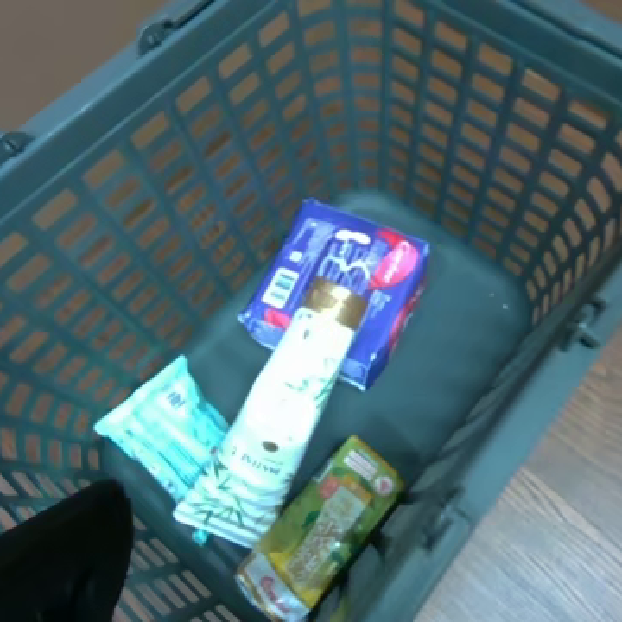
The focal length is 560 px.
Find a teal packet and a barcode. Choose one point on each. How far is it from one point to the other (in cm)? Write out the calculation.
Teal packet: pixel (165, 425), depth ~ 44.4 cm
Barcode: pixel (275, 296), depth ~ 45.5 cm
Difference in the image plane ~ 13.4 cm
Depth difference = 45.5 - 44.4 = 1.1 cm
Distance = sqrt(difference in the image plane**2 + depth difference**2) = sqrt(13.4**2 + 1.1**2) = 13.4 cm
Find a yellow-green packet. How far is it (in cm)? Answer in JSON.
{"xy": [318, 534], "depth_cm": 39.4}
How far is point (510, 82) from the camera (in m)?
0.357
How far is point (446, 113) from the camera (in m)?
0.414
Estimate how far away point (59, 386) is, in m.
0.394
